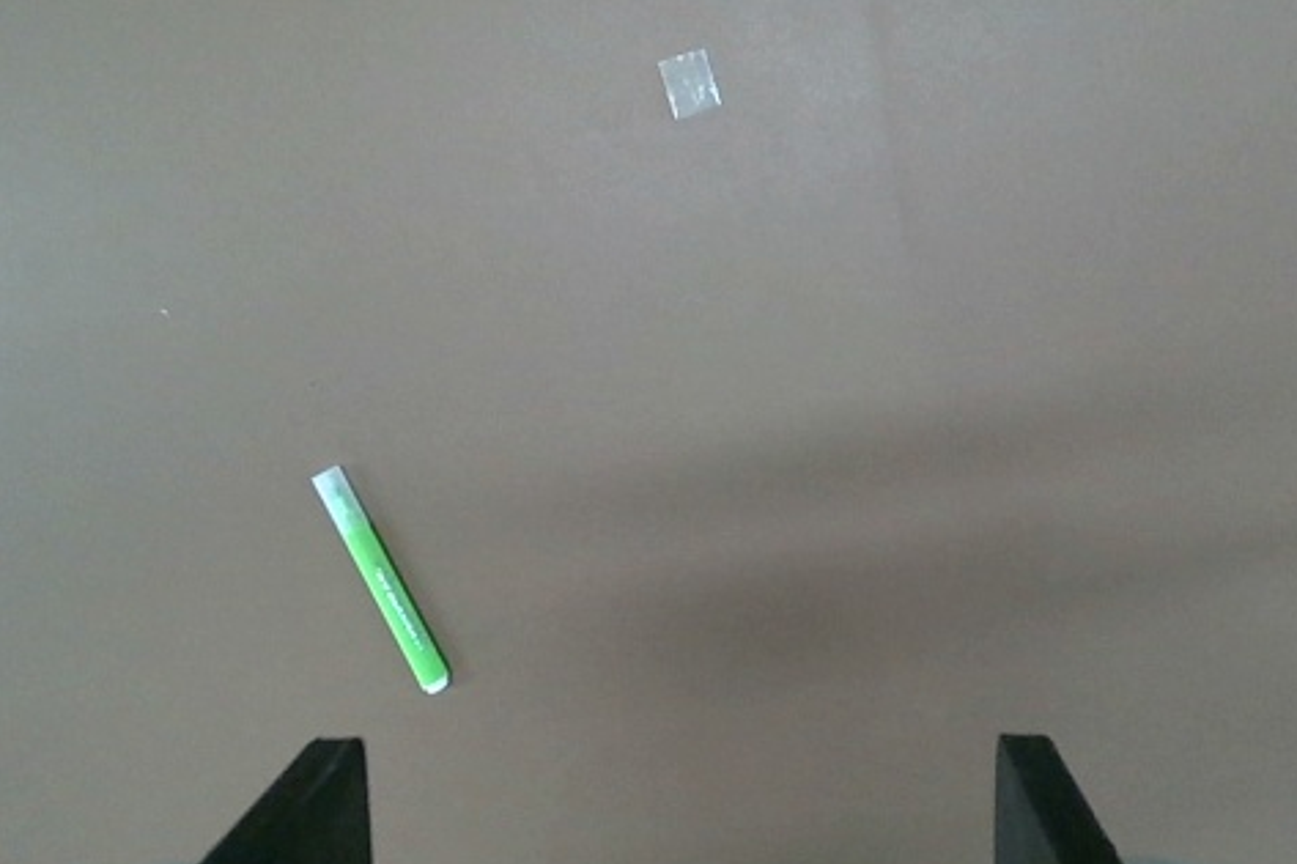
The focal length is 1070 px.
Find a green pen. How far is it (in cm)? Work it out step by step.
Position in the image: (333, 484)
Opposite edges: (324, 470), (442, 690)
Span in the image = √((442 - 324)² + (690 - 470)²) = 250 px
Physical span ≈ 13.4 cm
Depth = focal length × physical span / span in the image = 1070 × 13.4 / 250 = 57.4 cm
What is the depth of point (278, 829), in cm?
12.4
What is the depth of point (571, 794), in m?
0.577
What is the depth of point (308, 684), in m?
0.580
